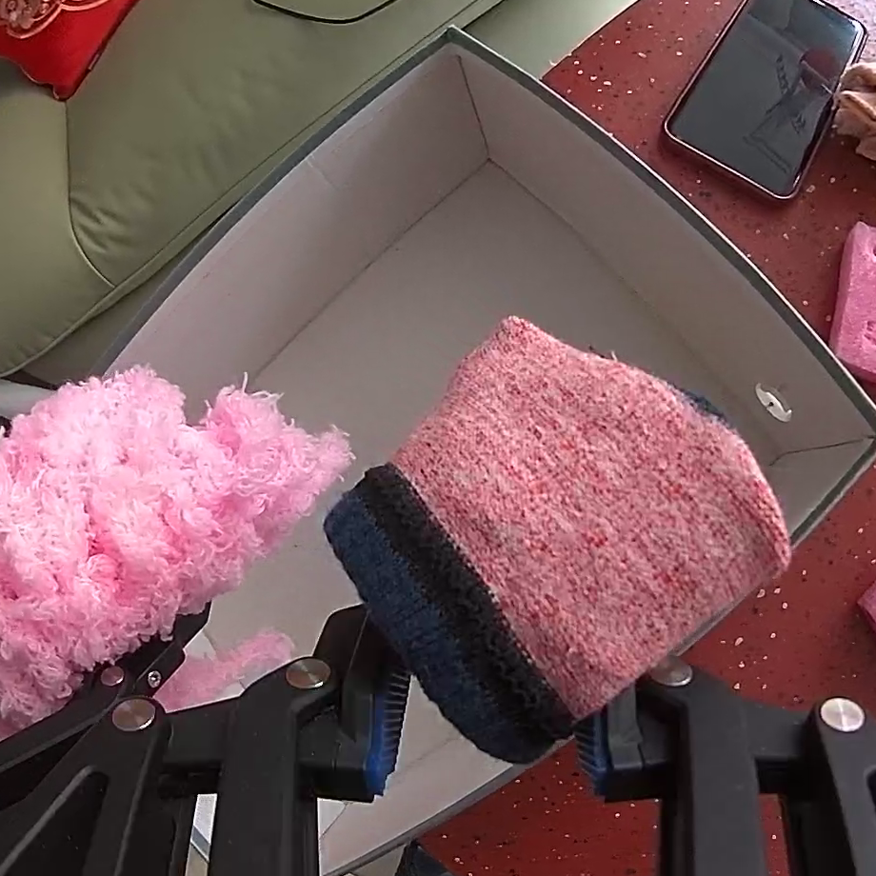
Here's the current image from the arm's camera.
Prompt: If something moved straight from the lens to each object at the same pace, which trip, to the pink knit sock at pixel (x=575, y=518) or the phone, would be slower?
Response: The phone.

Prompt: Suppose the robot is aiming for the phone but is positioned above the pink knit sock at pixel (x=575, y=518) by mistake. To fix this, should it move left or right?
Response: Right.

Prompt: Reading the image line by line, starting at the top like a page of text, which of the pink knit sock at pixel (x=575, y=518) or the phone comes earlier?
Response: The phone.

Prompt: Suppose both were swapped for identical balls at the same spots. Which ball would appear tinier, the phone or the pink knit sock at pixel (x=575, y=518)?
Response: The phone.

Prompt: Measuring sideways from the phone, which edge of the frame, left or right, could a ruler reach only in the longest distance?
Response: Left.

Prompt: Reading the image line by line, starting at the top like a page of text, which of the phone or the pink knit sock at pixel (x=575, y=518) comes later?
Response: The pink knit sock.

